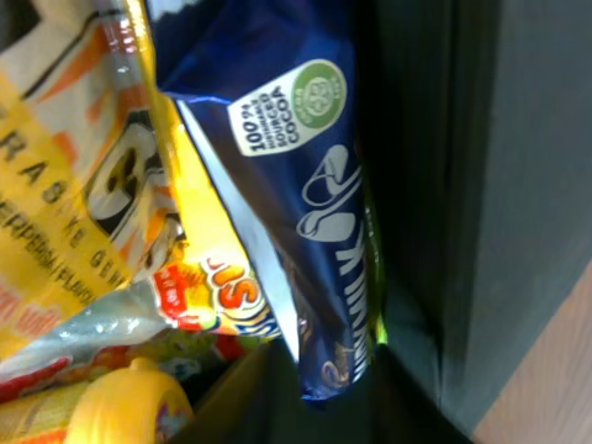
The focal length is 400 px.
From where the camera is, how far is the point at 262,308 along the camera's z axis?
0.13 meters

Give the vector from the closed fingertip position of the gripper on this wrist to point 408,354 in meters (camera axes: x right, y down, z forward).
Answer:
(0.031, 0.008, 0.031)

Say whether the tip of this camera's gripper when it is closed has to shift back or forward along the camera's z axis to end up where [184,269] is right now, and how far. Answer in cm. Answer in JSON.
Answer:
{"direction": "forward", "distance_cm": 3.0}

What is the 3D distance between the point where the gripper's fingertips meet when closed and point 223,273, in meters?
0.04

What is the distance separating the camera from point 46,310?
72 mm

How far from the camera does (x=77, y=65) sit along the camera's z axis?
5.7 centimetres

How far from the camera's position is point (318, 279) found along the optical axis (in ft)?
0.28

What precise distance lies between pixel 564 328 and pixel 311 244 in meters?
0.29

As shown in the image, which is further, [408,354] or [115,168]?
[408,354]

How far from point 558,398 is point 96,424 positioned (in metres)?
0.40

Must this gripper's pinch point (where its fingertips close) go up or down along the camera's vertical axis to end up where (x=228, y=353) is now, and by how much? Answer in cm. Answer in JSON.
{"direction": "down", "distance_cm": 2.2}

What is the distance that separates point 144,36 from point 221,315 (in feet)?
0.29

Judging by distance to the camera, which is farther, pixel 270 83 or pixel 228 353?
pixel 228 353

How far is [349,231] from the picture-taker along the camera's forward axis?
7.8 cm

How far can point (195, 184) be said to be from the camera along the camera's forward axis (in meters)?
0.10

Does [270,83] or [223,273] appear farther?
[223,273]

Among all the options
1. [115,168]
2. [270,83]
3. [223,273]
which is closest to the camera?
[270,83]

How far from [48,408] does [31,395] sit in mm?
18

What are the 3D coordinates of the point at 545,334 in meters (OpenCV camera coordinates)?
(0.182, 0.082, 0.279)

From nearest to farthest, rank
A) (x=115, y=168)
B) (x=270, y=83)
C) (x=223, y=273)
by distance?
(x=270, y=83) → (x=115, y=168) → (x=223, y=273)

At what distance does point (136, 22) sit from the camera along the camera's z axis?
0.06 meters

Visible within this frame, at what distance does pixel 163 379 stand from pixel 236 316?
0.03 meters

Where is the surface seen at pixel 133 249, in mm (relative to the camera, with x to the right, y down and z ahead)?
(-37, 6, 94)

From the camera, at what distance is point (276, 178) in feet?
0.22

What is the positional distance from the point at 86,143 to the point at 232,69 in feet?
0.09

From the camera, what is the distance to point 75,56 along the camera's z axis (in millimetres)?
56

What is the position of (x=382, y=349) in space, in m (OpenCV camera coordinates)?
(0.019, 0.028, 0.087)
